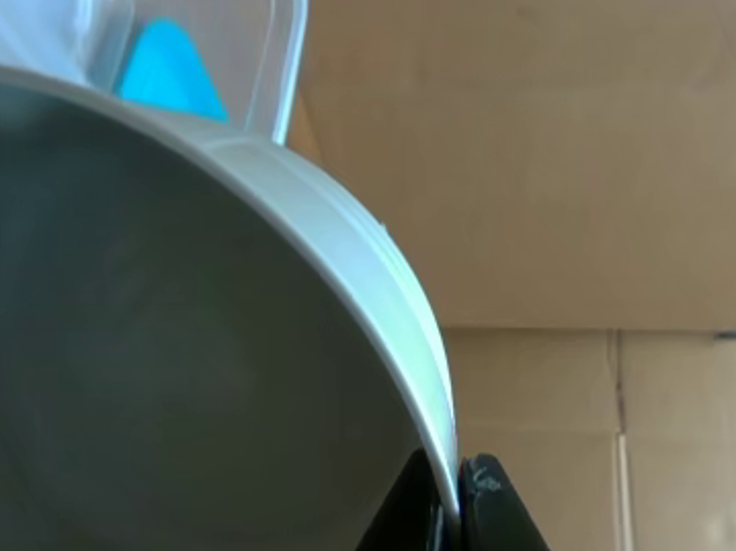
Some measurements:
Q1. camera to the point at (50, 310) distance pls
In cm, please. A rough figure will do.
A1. 14 cm

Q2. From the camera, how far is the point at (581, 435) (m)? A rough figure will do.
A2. 1.17 m

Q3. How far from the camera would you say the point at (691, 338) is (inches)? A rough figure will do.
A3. 47 in

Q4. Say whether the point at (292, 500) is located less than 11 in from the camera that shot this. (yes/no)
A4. yes

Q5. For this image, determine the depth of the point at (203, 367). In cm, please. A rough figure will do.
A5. 15 cm

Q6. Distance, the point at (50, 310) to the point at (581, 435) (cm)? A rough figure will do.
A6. 115 cm

